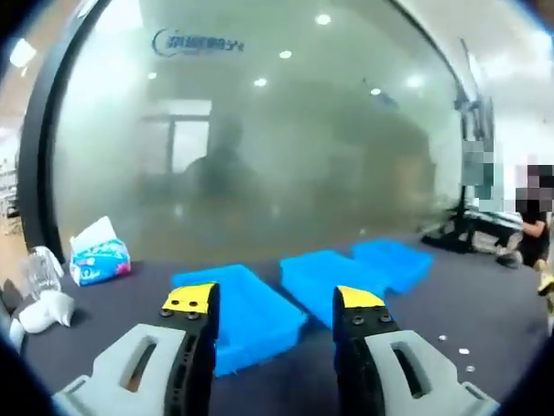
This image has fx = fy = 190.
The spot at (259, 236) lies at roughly 18.6 inches from the camera.
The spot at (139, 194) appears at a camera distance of 13.5 inches.
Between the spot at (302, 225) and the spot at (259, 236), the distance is 4.8 inches.
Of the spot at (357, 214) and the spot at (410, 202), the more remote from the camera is the spot at (410, 202).
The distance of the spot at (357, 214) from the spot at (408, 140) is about 17.2 inches.
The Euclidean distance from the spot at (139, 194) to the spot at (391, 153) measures 31.2 inches.
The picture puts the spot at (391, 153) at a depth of 24.2 inches.
